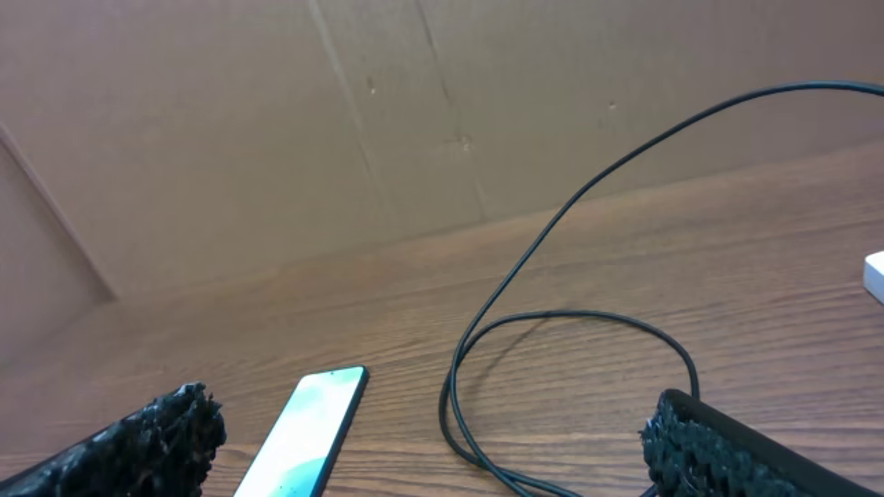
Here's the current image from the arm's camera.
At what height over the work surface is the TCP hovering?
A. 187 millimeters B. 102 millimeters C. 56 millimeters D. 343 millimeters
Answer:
A
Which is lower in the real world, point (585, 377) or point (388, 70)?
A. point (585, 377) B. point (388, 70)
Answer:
A
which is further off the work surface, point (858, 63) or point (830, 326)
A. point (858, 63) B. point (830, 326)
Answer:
A
